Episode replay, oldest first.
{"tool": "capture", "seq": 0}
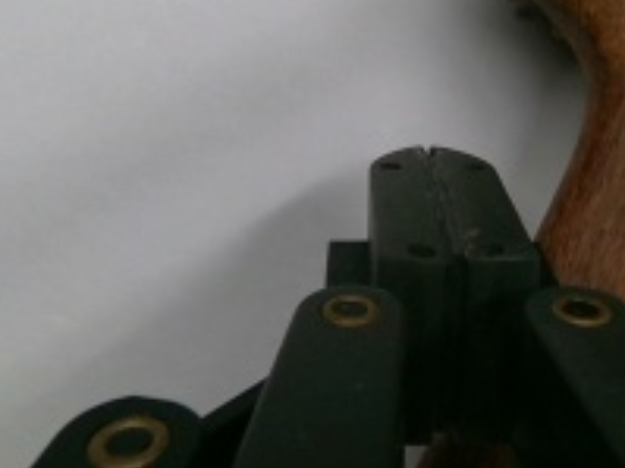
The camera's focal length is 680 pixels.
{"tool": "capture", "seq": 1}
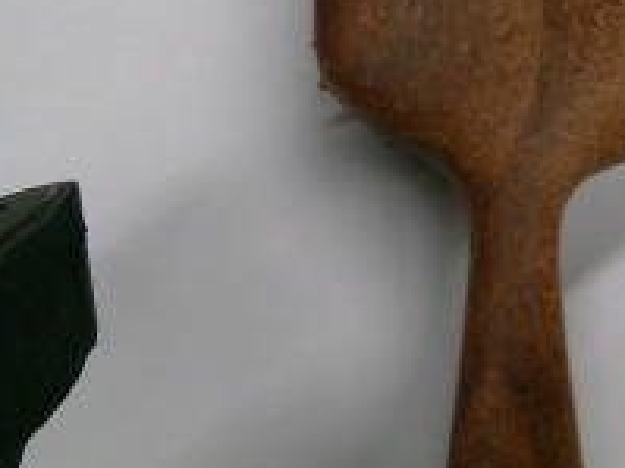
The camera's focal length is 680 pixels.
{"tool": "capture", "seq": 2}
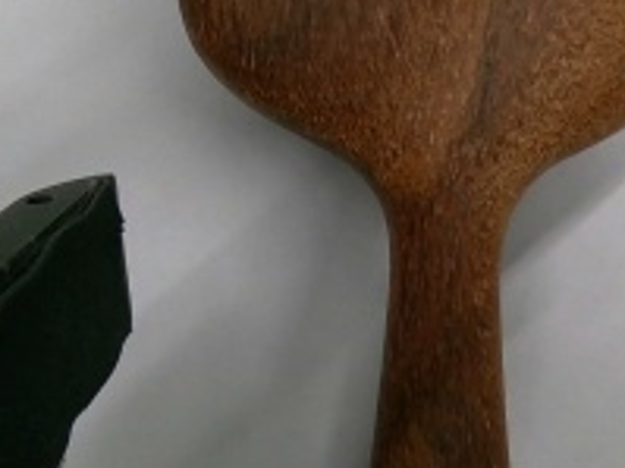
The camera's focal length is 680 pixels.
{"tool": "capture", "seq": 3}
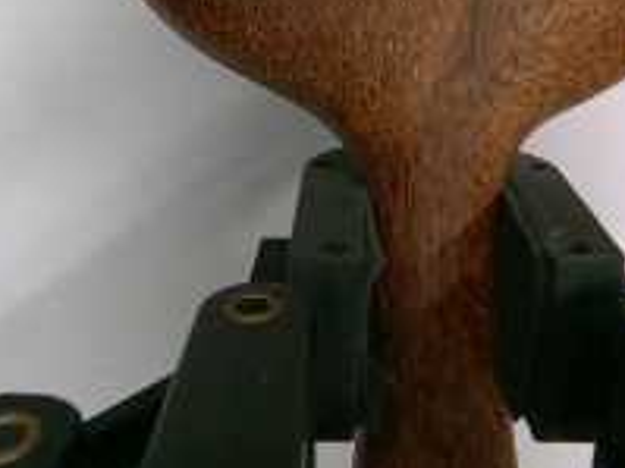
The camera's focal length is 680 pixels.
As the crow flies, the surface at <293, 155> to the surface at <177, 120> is 28 millimetres.
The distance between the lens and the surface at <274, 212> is 158 millimetres.
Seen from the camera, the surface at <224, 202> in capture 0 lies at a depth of 122 millimetres.
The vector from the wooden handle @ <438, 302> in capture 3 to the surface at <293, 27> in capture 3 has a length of 34 millimetres.
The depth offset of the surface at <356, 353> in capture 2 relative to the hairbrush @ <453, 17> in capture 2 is 37 millimetres.
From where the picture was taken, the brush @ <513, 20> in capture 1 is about 127 millimetres away.
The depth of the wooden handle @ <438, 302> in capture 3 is 75 millimetres.
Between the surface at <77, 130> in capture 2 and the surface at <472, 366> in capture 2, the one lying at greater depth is the surface at <77, 130> in capture 2.
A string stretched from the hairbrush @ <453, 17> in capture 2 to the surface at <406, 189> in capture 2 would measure 25 millimetres.
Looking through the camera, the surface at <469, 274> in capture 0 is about 78 millimetres away.
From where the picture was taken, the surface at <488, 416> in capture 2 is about 104 millimetres away.
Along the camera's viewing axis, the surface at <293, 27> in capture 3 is 71 millimetres out.
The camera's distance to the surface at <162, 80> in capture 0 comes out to 128 millimetres.
